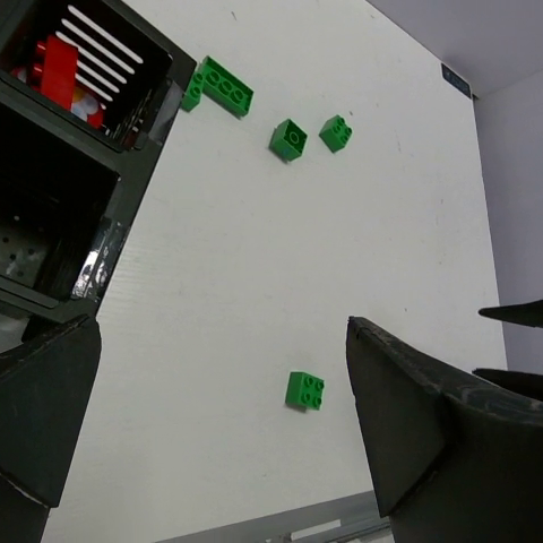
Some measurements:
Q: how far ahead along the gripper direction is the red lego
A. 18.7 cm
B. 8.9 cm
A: A.
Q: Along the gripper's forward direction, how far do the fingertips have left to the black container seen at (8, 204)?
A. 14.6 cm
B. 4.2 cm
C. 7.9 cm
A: A.
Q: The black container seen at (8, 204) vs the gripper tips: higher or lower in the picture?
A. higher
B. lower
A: A.
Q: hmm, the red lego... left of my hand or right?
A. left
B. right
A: A.
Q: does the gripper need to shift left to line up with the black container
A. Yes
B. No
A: A.
